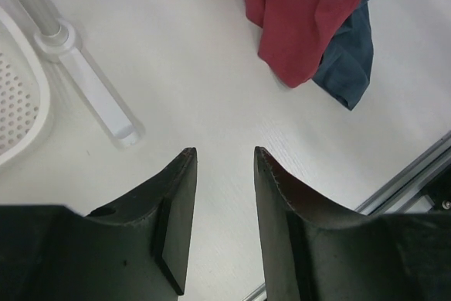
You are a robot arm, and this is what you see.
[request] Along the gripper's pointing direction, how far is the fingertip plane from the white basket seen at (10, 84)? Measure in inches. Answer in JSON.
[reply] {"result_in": 8.5}
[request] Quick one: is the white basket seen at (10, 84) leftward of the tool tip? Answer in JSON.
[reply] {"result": true}
